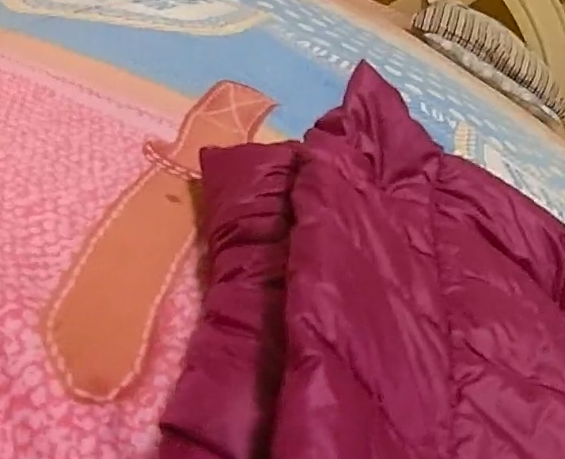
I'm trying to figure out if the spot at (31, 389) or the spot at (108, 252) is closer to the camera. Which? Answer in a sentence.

Out of the spot at (31, 389) and the spot at (108, 252), closest to the camera is the spot at (31, 389).

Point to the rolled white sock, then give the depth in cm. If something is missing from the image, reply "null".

null

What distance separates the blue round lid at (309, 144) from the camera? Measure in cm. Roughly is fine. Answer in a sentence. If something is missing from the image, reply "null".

null

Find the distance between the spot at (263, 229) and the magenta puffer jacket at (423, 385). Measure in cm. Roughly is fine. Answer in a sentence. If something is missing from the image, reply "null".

The straight-line distance between the spot at (263, 229) and the magenta puffer jacket at (423, 385) is 7 centimetres.

